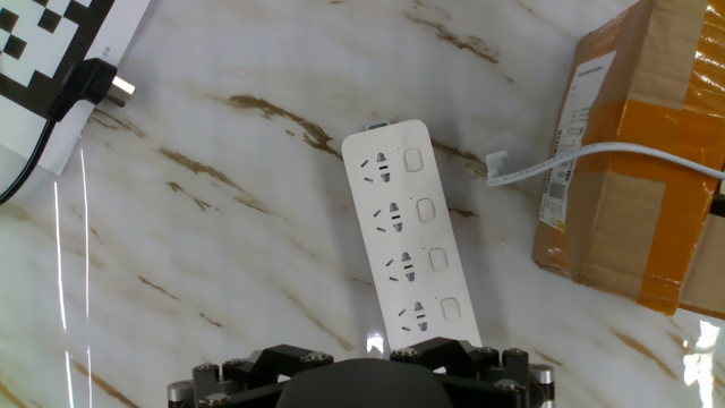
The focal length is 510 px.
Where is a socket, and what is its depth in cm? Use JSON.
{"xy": [401, 207], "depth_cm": 42.5}
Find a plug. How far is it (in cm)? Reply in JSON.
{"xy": [92, 78], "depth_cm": 41.1}
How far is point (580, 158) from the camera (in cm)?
35.1
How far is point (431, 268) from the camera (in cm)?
42.7
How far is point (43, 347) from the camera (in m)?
0.451
